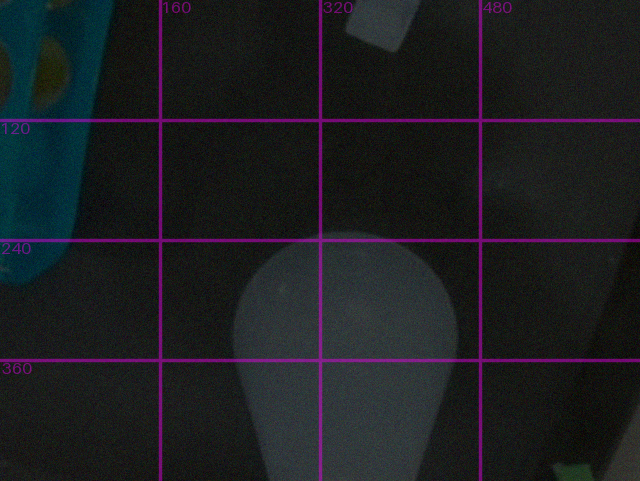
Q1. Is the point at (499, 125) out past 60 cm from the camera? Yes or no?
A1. No.

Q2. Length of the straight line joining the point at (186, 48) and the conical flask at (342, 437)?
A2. Best guess: 15.3 cm.

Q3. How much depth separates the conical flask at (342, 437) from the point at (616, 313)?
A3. Something like 10.2 cm.

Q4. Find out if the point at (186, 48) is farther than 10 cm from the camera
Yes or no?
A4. Yes.

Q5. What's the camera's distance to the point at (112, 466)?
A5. It's about 29.4 cm away.

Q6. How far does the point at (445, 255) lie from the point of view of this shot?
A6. It's roughly 26.1 cm from the lens.

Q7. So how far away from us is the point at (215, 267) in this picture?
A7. 26.5 cm from the camera.

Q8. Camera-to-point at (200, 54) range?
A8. The depth is 24.4 cm.

